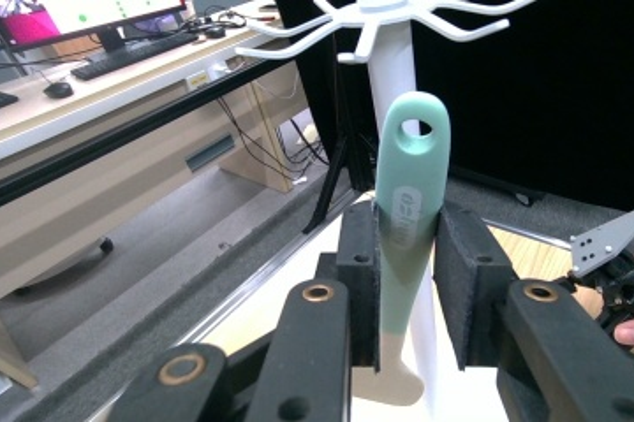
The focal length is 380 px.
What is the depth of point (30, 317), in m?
1.46
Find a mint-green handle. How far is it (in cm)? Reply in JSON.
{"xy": [412, 153], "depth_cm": 9.2}
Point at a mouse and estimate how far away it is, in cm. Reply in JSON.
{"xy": [58, 92], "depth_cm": 114.1}
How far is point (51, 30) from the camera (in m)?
1.29
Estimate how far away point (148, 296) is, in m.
1.45
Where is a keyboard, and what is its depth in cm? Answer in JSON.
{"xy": [120, 58], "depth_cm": 135.6}
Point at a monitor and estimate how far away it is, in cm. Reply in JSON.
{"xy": [34, 21], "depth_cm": 124.9}
